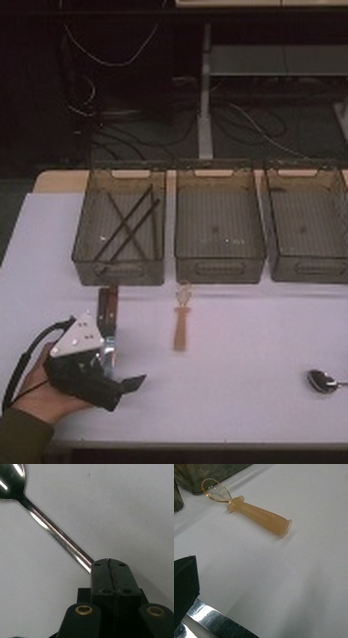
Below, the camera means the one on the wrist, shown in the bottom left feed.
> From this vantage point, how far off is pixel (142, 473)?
13.1 centimetres
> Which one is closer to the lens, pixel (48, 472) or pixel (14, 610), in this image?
pixel (14, 610)
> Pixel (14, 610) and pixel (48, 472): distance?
8.7 centimetres
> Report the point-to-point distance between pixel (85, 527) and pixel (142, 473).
4.9 centimetres
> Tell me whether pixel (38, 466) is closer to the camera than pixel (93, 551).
nope
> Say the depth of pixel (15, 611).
11.2 centimetres
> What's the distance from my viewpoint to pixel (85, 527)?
12.3 centimetres
